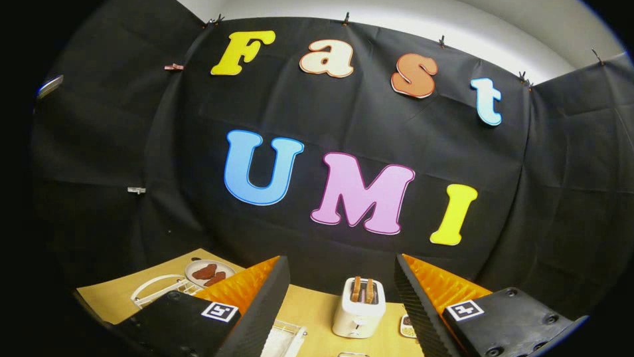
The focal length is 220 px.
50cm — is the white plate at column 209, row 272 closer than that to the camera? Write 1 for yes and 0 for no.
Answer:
0
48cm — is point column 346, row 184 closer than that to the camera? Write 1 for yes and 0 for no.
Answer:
0
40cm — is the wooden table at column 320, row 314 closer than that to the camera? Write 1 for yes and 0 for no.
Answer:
0
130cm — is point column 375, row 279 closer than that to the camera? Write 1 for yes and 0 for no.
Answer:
1
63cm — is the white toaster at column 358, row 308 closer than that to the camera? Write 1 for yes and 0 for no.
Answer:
1
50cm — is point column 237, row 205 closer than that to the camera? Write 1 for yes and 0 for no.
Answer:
0
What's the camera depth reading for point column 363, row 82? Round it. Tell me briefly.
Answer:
78cm, roughly.
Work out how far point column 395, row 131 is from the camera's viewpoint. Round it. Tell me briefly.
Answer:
About 77cm from the camera.
